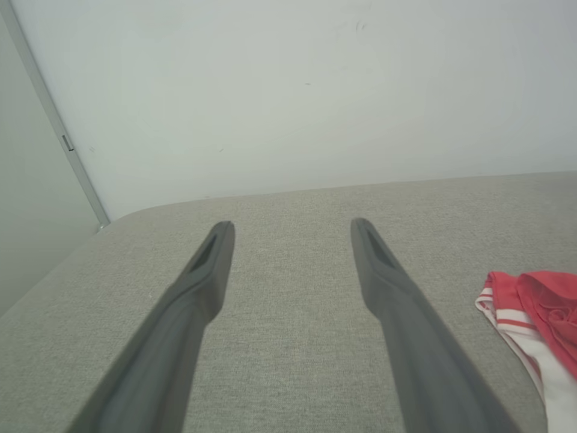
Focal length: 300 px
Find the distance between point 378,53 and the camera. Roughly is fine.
Roughly 22 inches.

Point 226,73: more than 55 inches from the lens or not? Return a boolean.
False

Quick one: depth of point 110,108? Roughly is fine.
Roughly 26 inches.

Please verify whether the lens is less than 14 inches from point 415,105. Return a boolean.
False

